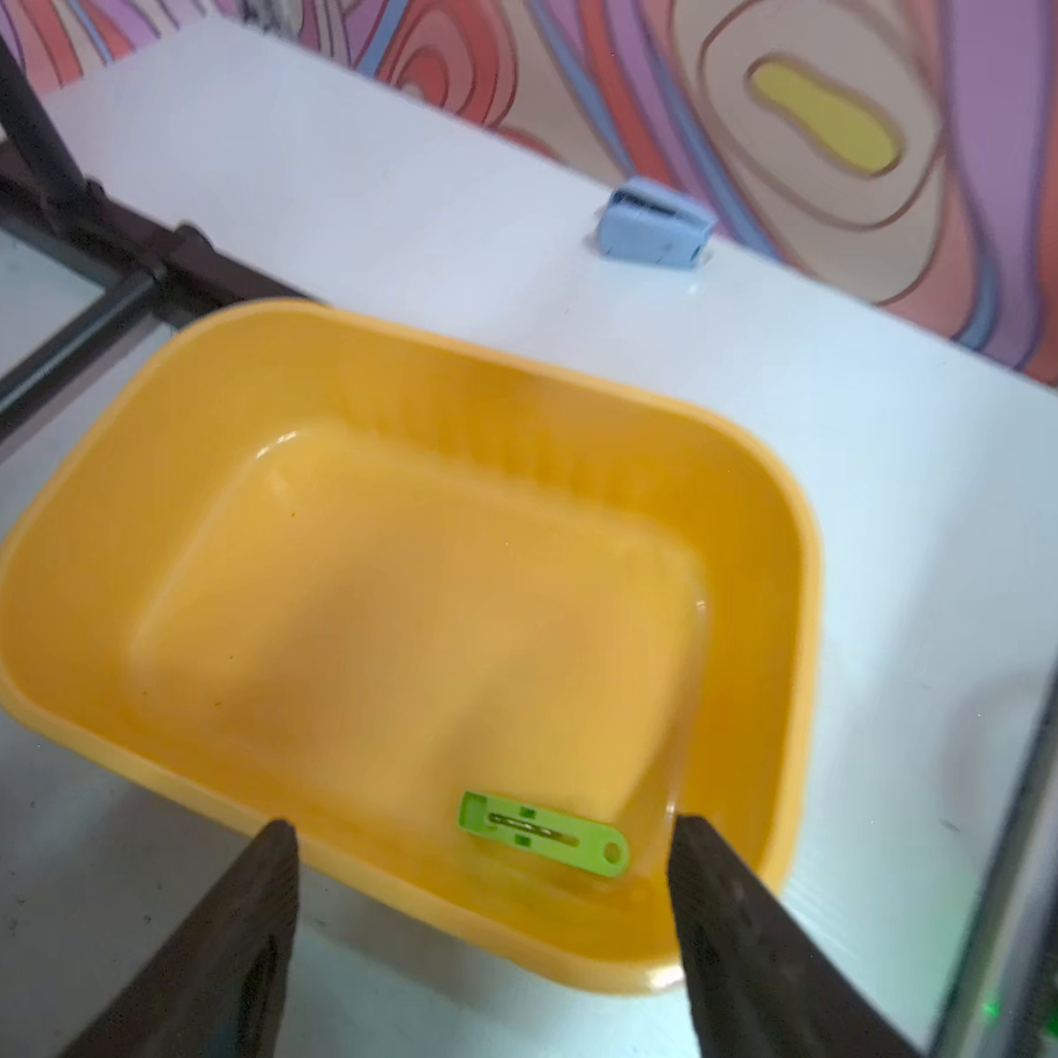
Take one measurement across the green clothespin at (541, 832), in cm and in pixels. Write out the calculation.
Physical span ≈ 5.5 cm
Edges: (459, 809), (631, 858)
Span in pixels = √((631 - 459)² + (858 - 809)²) = 179 px
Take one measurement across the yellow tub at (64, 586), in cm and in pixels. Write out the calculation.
Physical span ≈ 16.3 cm
Edges: (317, 869), (552, 369)
Span in pixels = √((552 - 317)² + (869 - 369)²) = 552 px
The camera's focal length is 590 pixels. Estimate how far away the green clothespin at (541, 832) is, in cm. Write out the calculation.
Distance = focal length · physical span / span in pixels = 590 · 5.5 / 179 = 18.1 cm
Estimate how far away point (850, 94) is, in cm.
31.5
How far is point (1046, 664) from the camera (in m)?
0.225
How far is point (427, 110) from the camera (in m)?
0.423
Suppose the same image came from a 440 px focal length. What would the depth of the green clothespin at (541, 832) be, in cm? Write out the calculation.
Distance = focal length · physical span / span in pixels = 440 · 5.5 / 179 = 13.5 cm
